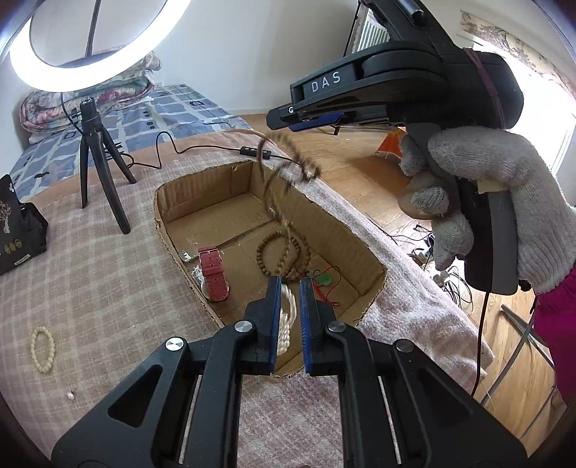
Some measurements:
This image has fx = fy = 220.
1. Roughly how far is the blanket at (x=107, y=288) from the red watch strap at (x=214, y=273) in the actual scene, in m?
0.158
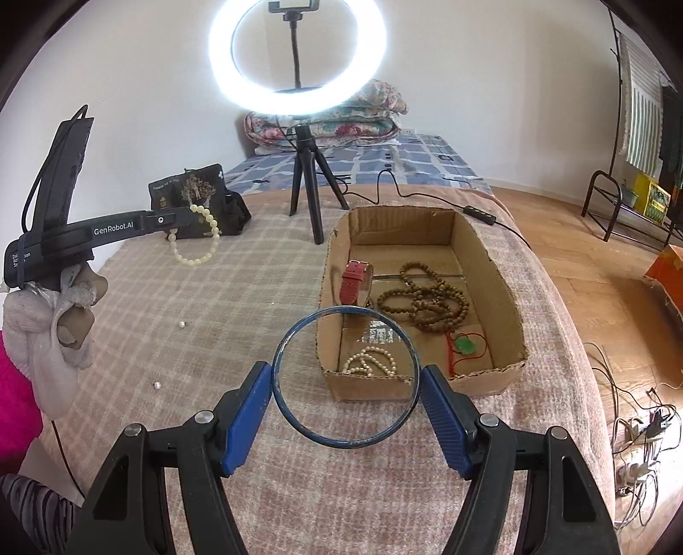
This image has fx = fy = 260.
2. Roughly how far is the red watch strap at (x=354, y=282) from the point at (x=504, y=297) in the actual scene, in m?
0.150
